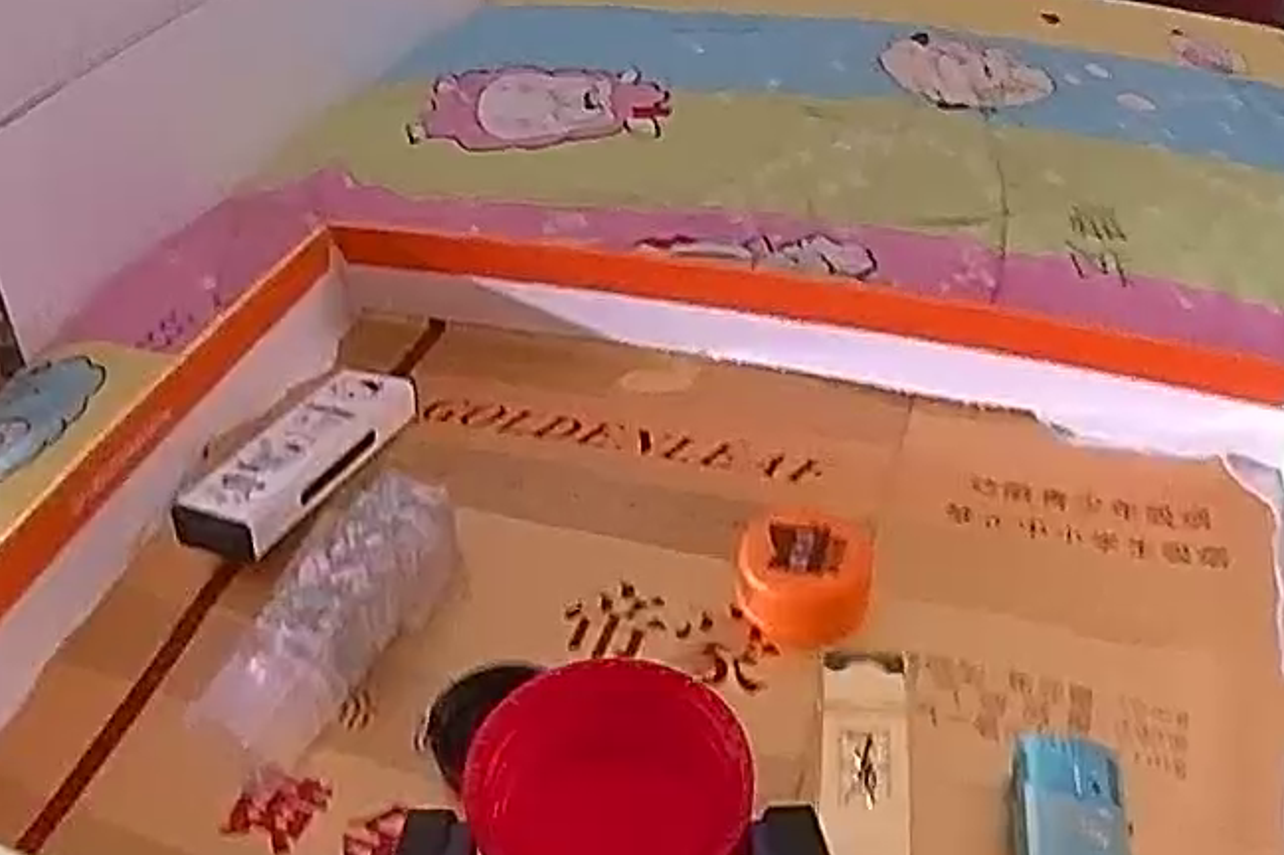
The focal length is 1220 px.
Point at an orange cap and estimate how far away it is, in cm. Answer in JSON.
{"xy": [804, 574], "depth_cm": 26.0}
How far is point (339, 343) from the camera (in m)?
0.376
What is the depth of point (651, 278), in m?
0.344
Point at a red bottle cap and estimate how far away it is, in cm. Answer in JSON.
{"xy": [612, 802], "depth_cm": 12.5}
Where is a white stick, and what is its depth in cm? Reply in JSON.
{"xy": [295, 466], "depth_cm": 29.7}
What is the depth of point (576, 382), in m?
0.349
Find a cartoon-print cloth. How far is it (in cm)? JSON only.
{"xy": [829, 99], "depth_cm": 51.8}
